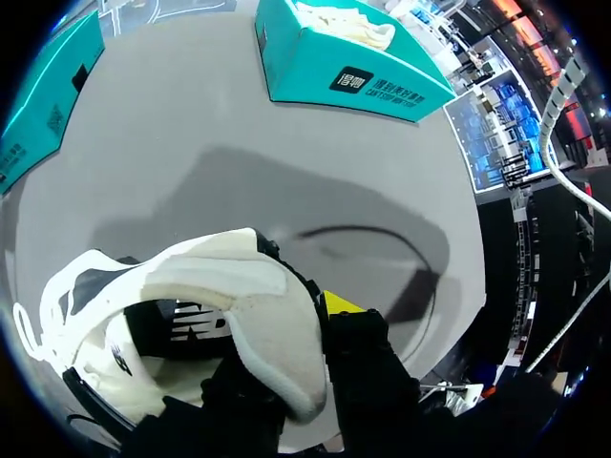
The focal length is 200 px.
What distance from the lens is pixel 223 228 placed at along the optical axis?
0.725 ft

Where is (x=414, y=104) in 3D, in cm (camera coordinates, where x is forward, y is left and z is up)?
(32.7, -21.6, 23.7)

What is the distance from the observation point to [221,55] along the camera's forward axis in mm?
249

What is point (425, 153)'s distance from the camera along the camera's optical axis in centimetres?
41.0

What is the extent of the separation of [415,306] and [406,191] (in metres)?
0.222

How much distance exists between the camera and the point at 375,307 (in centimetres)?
28.3

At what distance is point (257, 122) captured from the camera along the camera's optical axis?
0.849 feet

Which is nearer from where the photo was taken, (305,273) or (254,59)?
(305,273)

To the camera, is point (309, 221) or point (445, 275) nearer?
point (309, 221)

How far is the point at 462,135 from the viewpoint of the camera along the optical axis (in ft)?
8.104

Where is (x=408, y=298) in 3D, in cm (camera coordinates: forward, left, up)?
(31.4, -17.7, -14.1)

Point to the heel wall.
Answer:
[259, 297]

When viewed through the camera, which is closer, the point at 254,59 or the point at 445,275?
the point at 254,59

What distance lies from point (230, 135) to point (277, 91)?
0.096 metres

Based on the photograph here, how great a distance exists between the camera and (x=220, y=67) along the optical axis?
0.809 ft

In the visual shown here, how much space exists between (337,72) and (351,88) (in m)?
0.049

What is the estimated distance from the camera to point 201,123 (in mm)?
226

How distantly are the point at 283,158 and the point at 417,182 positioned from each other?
281mm
